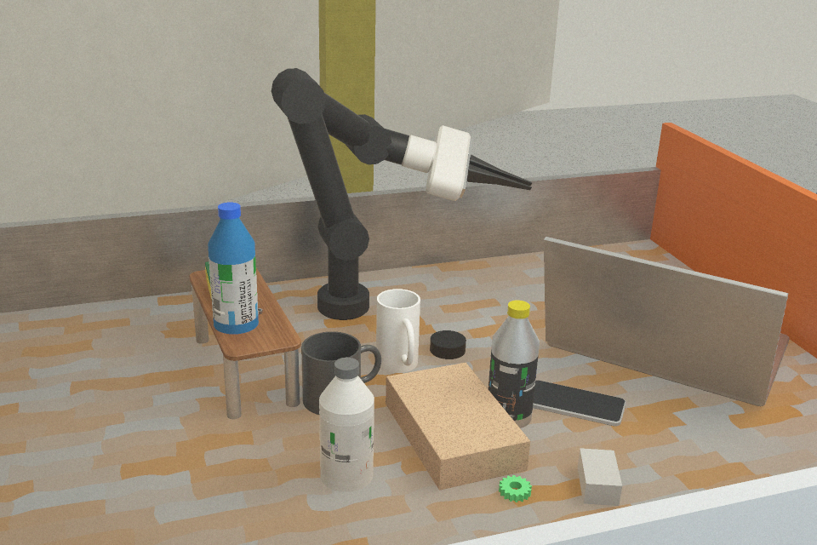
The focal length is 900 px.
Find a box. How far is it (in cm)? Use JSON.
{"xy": [456, 426], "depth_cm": 119.3}
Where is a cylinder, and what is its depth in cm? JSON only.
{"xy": [448, 344], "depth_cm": 144.2}
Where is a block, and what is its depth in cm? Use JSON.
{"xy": [599, 477], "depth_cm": 113.2}
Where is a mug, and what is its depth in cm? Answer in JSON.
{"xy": [397, 329], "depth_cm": 136.6}
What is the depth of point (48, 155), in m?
3.73
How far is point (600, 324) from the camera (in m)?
1.40
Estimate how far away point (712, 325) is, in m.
1.29
